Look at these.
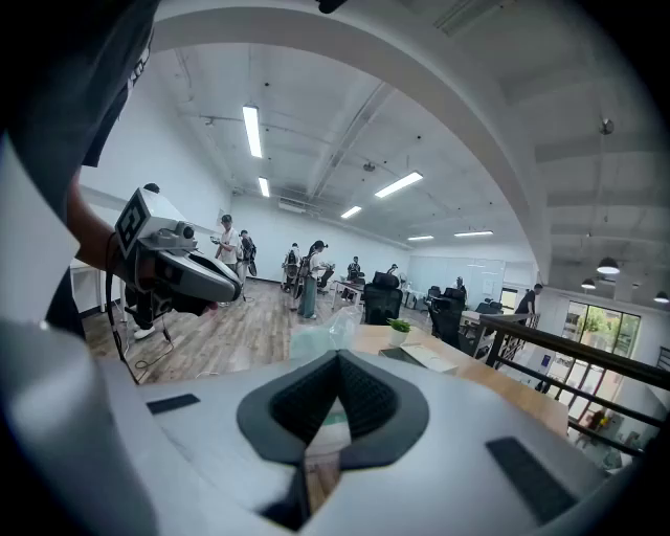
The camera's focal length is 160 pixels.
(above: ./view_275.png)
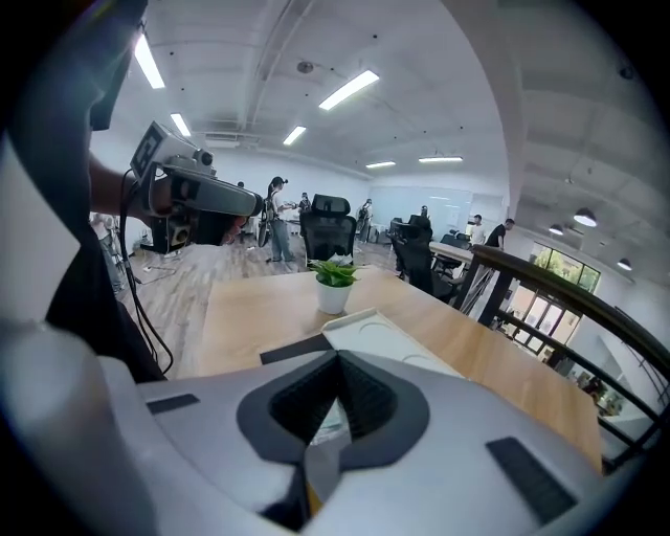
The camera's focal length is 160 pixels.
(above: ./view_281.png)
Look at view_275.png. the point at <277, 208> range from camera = 5.33 m
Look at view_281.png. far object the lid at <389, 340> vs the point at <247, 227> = the point at <247, 227>
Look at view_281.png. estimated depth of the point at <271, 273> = 2.45 m
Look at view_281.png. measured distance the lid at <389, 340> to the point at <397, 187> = 6.35 m
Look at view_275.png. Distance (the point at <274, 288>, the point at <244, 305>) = 1.96 m
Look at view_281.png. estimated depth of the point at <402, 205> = 5.25 m
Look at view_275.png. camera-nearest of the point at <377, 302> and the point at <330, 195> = the point at <377, 302>
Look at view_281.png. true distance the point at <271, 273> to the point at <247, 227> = 2.93 m
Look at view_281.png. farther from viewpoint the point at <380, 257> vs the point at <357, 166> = the point at <357, 166>
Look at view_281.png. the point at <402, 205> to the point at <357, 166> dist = 2.21 m
